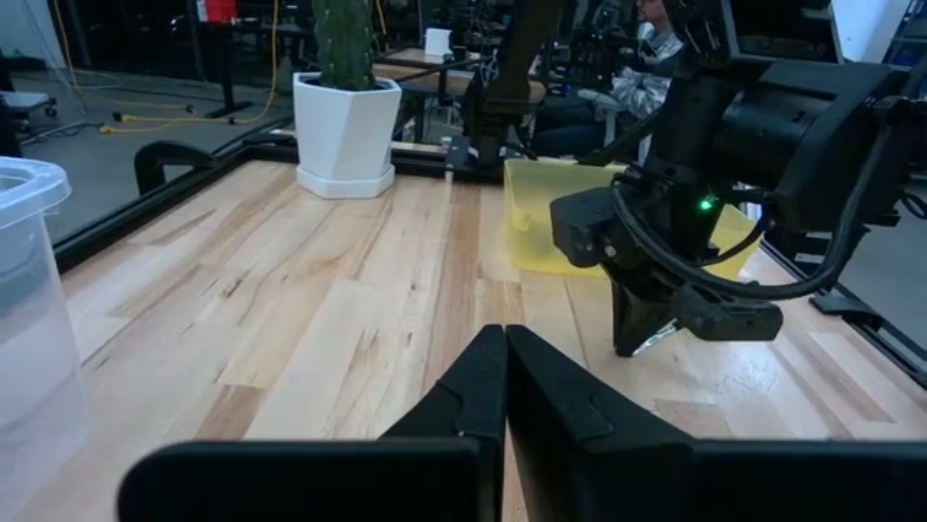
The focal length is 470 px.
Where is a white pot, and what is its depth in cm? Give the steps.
Pixel: (345, 121)
Endpoints: (347, 92), (347, 197)
Apparent span = 197 - 92 = 105 px
Actual span ~ 13.3 cm
Depth = focal length * actual span / apparent span = 470 * 13.3 / 105 = 59.5 cm
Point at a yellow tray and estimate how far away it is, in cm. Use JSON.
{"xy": [542, 181], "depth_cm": 61.0}
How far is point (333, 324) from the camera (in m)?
0.380
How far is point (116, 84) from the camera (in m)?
4.522
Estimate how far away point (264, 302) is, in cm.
39.8
